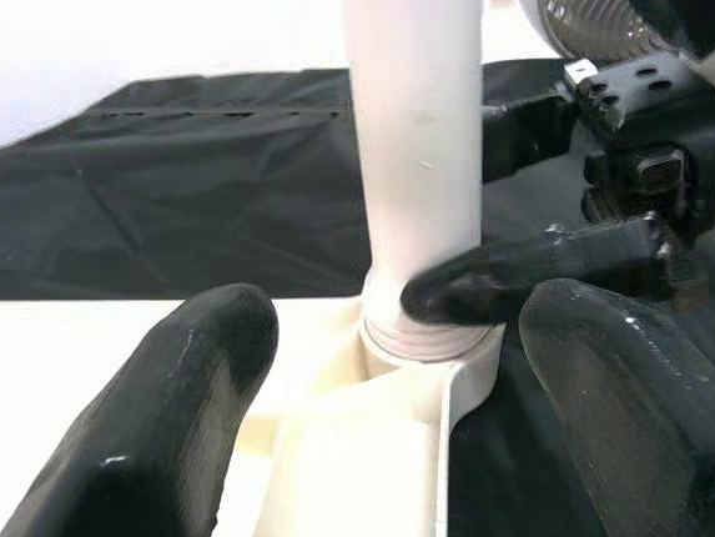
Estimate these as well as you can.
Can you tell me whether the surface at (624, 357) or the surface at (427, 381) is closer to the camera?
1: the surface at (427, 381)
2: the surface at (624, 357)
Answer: 2
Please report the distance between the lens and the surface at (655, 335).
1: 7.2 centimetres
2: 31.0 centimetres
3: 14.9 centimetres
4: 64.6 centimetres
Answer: 1
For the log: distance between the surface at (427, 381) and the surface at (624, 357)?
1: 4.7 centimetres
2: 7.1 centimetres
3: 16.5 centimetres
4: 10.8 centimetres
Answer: 4
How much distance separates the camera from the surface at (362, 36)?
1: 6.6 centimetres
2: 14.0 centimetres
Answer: 2
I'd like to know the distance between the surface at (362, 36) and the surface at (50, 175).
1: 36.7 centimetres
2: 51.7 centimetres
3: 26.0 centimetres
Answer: 1
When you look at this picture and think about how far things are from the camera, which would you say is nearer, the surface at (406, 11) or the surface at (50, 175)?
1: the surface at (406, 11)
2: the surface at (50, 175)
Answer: 1
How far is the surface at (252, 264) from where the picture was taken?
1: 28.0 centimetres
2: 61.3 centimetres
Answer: 1
